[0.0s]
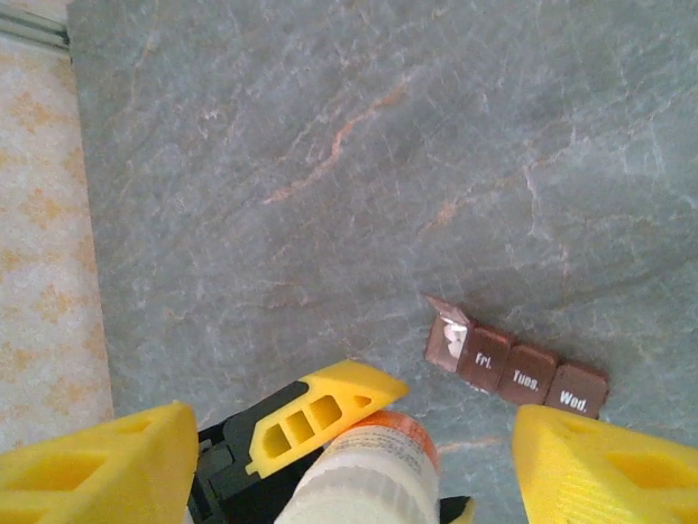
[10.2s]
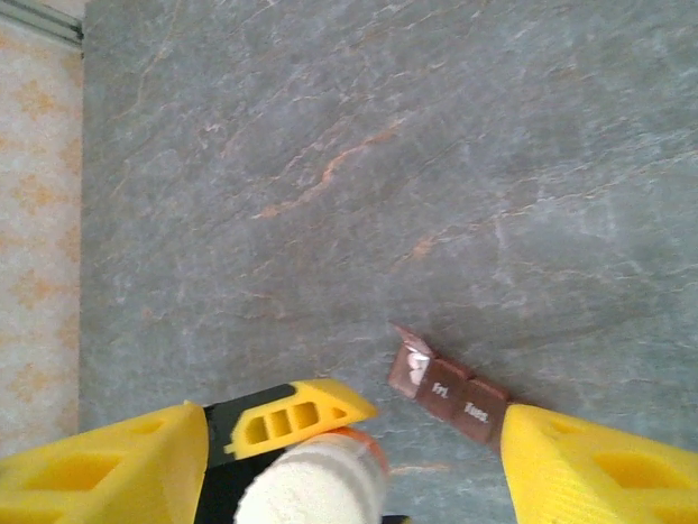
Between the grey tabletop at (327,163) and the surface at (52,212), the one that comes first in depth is the grey tabletop at (327,163).
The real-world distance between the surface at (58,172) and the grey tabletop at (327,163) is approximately 0.529 meters.
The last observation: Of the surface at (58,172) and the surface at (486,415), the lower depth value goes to the surface at (486,415).
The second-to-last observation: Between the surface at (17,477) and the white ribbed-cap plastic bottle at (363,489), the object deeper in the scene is the white ribbed-cap plastic bottle at (363,489).
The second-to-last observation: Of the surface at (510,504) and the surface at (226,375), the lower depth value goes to the surface at (510,504).
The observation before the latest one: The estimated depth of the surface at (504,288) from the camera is 0.299 meters.
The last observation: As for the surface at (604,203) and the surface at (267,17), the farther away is the surface at (267,17).
